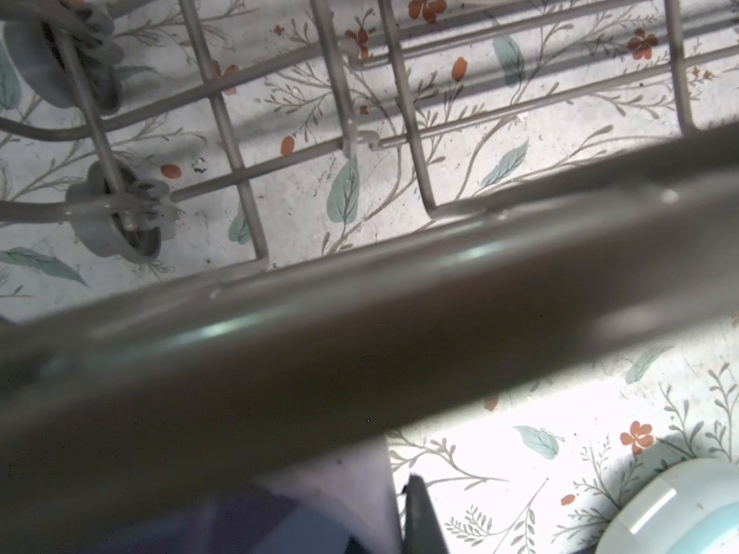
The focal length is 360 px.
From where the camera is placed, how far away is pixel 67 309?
161 millimetres

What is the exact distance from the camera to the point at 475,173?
0.168 meters

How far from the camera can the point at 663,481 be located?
171mm

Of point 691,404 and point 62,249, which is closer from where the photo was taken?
point 62,249

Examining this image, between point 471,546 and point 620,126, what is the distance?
213 millimetres

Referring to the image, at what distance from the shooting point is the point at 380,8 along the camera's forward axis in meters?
0.159

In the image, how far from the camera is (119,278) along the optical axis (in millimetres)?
163

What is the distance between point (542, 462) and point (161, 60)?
0.247 metres

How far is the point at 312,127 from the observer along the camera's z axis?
0.162m

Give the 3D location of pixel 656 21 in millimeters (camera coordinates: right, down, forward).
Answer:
(135, -112, 166)

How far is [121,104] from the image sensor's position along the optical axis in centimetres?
15.7

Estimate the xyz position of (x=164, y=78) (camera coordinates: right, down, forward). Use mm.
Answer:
(-83, -75, 157)

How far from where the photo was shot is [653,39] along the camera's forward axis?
16.6 centimetres

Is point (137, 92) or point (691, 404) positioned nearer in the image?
point (137, 92)

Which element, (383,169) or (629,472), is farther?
(629,472)

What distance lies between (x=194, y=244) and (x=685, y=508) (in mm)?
254

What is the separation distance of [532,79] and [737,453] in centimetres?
22.5

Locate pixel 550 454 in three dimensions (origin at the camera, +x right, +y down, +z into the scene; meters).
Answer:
(0.096, 0.088, 0.183)

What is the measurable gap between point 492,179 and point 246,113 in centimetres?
11.2

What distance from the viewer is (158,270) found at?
16.3cm

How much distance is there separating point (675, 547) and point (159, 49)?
30.4 centimetres
